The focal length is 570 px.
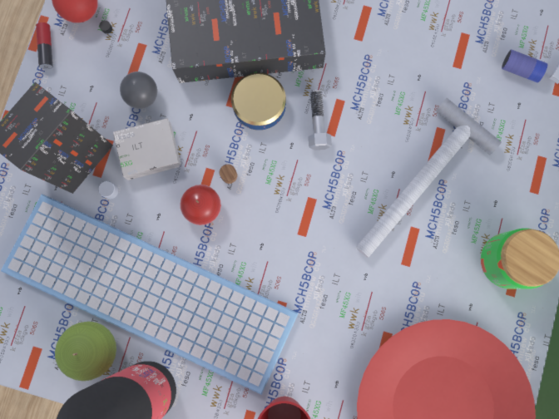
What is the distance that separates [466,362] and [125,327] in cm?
51.3

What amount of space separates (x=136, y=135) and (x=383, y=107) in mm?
391

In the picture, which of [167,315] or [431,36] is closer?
[167,315]

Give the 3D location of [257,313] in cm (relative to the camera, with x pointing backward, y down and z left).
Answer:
(-85.5, 15.4, 3.3)

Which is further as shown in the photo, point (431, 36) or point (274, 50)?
point (431, 36)

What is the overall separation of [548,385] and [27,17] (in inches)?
71.08

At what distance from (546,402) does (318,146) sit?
61.2cm

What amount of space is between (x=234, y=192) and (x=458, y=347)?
0.415 m

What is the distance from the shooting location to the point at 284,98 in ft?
2.898

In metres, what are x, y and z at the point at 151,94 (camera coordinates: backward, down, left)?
(-0.880, -0.176, 0.195)

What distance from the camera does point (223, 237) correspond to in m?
0.888

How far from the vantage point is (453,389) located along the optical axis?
0.848m

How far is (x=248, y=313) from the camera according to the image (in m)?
0.855

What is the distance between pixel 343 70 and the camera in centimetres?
92.4

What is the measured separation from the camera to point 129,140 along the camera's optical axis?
2.897ft

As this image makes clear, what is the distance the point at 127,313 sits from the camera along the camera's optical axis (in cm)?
85.7

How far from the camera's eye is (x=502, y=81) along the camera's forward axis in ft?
3.014

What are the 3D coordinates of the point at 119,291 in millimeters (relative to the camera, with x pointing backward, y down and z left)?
(-862, 122, 239)

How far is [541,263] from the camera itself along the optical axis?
783 mm

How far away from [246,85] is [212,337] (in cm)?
38.7
